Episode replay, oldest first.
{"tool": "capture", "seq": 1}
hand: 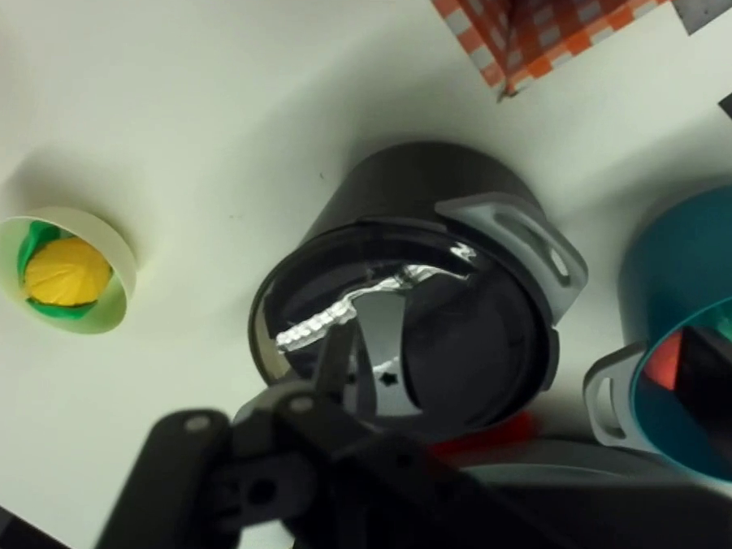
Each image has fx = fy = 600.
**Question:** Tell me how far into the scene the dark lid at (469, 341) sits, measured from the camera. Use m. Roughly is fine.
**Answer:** 0.22 meters

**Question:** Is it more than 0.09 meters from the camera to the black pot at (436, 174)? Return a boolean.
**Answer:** true

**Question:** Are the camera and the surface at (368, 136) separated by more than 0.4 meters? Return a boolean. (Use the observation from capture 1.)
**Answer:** false

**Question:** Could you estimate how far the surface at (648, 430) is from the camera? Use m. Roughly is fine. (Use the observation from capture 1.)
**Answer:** 0.25 meters

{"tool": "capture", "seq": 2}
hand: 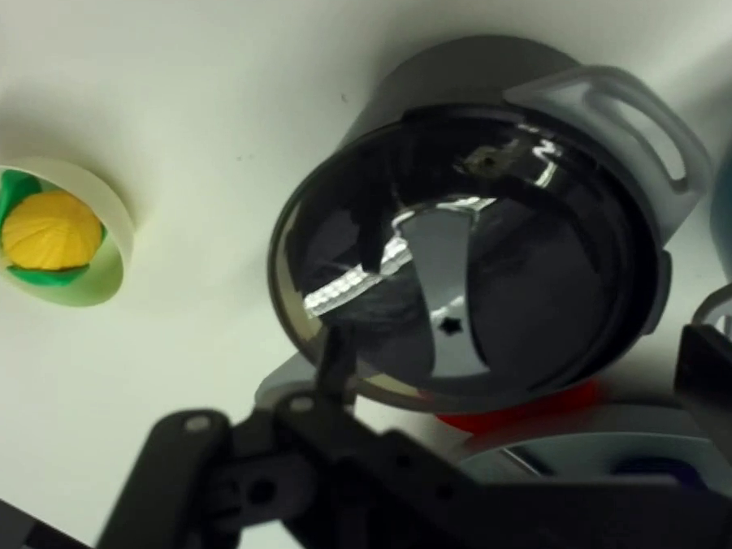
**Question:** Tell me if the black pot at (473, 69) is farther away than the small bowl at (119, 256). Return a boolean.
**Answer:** false

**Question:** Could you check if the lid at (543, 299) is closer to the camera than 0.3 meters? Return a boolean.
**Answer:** true

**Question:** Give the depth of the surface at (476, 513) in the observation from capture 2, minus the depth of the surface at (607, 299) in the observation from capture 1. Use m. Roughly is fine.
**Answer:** -0.23 meters

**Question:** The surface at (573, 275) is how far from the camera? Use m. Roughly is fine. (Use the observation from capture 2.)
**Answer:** 0.17 meters

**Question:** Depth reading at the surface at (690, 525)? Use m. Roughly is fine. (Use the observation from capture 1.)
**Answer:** 0.08 meters

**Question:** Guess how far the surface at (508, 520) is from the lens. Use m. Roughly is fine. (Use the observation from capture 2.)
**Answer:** 0.08 meters

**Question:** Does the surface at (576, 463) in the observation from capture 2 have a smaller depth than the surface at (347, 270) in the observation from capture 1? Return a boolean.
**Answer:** false

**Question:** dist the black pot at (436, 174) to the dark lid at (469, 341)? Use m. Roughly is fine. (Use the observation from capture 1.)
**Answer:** 0.07 meters

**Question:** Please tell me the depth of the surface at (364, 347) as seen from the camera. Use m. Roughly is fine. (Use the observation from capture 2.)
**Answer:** 0.19 meters

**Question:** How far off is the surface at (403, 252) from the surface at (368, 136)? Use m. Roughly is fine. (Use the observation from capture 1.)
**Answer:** 0.09 meters

